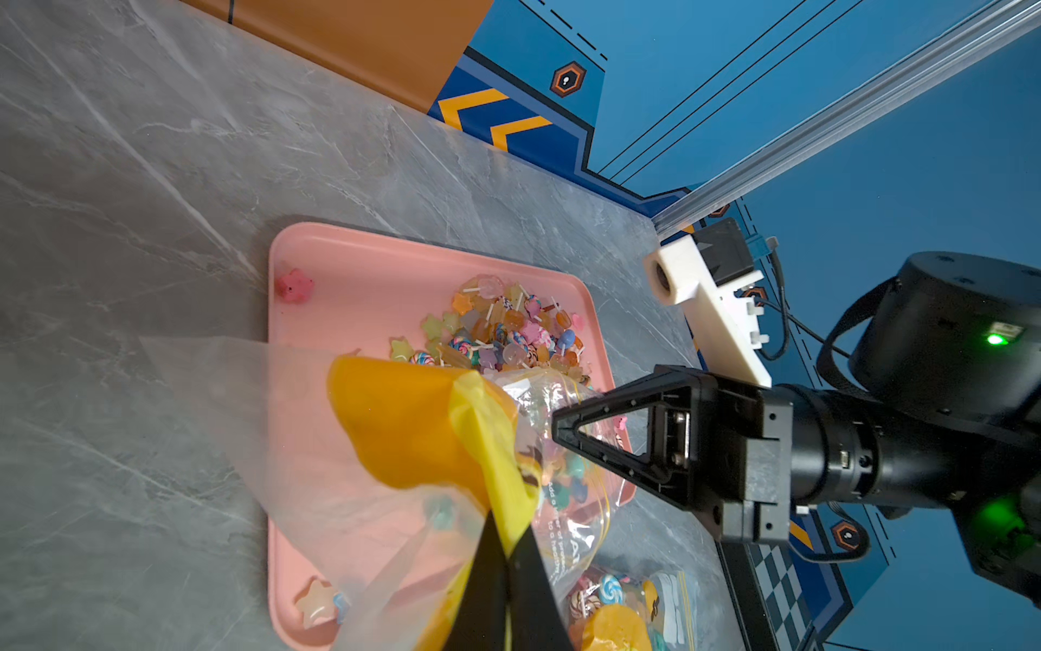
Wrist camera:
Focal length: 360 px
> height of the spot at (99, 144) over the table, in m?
Its height is 0.000 m.
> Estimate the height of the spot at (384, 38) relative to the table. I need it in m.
Its height is 0.038 m.
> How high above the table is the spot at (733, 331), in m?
It's 0.224 m up.
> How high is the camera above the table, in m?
It's 0.285 m up.
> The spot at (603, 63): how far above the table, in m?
Its height is 0.149 m.
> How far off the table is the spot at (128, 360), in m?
It's 0.000 m up.
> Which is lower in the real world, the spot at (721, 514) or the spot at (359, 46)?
The spot at (359, 46) is lower.
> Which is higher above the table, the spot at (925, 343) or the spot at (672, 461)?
The spot at (925, 343) is higher.
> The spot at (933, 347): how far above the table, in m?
Its height is 0.286 m.
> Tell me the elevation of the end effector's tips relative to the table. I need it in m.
The tips are 0.201 m up.
